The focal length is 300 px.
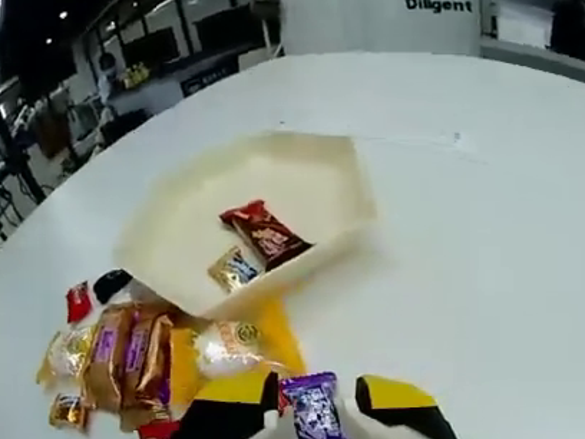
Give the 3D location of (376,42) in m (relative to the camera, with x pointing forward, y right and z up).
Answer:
(2.144, 0.668, 1.487)

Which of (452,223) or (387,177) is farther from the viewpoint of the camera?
(387,177)

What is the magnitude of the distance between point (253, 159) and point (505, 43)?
6.182 feet

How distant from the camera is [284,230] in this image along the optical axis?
20.2cm

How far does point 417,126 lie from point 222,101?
45.5cm

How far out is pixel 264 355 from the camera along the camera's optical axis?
14.4 cm

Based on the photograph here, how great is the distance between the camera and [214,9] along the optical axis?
301.1cm

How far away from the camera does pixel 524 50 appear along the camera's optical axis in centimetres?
118.8

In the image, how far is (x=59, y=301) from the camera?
232 mm

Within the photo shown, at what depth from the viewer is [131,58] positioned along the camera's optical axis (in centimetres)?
219.7

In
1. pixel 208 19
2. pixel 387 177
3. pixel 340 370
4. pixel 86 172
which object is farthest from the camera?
pixel 208 19

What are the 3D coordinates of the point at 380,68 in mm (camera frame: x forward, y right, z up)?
(612, 196, 350)

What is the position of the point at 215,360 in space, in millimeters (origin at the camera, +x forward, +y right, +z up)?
(140, -40, -72)

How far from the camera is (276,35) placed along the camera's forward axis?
2.27 m

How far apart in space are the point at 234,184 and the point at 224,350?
0.18m

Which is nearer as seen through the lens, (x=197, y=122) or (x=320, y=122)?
(x=320, y=122)

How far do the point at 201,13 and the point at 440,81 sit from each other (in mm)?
3852

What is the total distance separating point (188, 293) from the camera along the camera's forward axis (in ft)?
0.65

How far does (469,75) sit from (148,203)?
62.2cm

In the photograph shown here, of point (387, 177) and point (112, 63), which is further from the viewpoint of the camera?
point (112, 63)

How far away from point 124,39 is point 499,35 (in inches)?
203.28

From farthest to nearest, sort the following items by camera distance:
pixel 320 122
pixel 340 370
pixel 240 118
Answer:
1. pixel 240 118
2. pixel 320 122
3. pixel 340 370

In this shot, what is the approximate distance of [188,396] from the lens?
0.13 m
